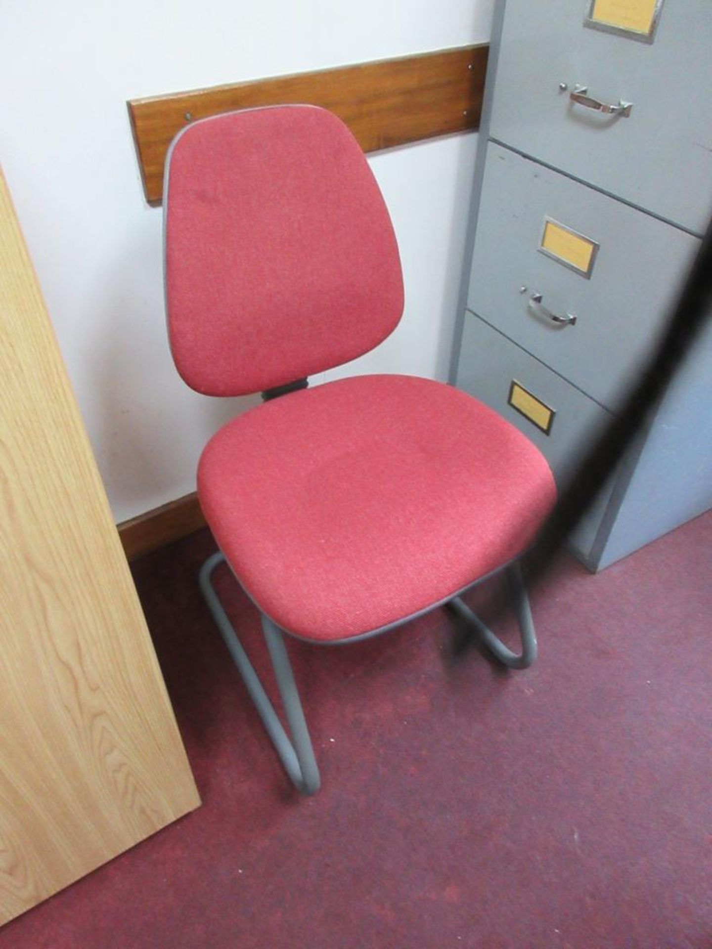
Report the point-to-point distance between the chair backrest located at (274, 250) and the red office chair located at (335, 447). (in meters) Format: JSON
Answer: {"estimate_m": 0.27}
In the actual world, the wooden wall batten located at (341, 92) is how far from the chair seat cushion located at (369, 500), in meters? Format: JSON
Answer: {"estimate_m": 0.61}
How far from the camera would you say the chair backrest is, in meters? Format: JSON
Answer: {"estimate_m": 1.24}
